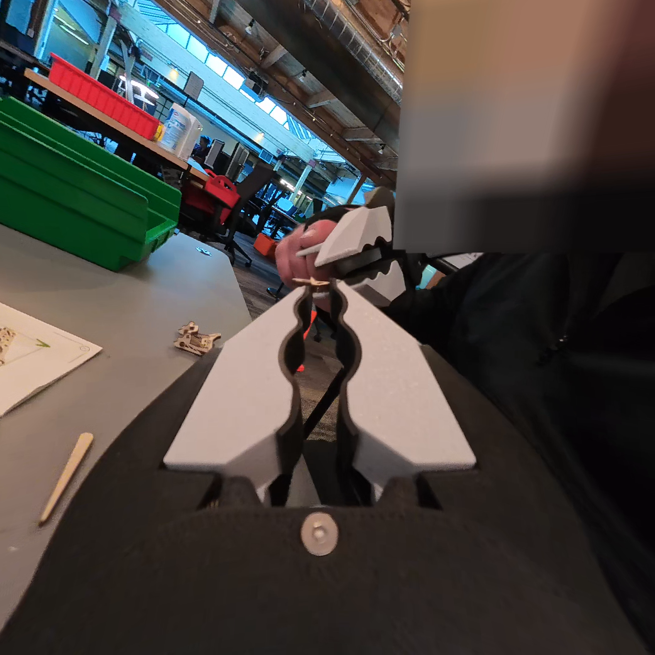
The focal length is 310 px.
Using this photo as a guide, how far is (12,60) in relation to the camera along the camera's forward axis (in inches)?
123.00

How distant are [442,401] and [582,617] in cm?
4.0

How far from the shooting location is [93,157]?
472 millimetres

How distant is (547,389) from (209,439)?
0.829ft

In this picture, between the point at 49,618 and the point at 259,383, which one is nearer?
the point at 49,618

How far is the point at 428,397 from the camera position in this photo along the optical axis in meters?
0.079

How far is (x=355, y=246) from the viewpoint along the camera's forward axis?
167 millimetres

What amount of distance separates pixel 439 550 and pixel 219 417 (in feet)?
0.166

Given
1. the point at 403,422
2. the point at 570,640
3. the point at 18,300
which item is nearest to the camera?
the point at 570,640

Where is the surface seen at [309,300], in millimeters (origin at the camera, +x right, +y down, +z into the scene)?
(-7, -11, 127)

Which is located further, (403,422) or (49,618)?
(403,422)

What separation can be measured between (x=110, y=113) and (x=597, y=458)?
195.6 centimetres

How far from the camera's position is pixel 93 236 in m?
0.350

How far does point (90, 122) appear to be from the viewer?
1382 mm

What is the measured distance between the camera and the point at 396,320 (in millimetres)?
391

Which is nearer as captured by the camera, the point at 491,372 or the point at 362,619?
the point at 362,619

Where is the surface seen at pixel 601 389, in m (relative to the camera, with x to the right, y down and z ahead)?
(0.178, 0.040, 0.207)

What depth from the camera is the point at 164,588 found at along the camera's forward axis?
0.044m

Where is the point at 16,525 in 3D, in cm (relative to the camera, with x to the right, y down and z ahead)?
(-13.7, 8.7, 13.7)

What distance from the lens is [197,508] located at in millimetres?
57

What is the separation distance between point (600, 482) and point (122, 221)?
1.559ft

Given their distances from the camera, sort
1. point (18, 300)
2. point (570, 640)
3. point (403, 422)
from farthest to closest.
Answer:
point (18, 300), point (403, 422), point (570, 640)

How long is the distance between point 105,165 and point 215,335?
1.210ft
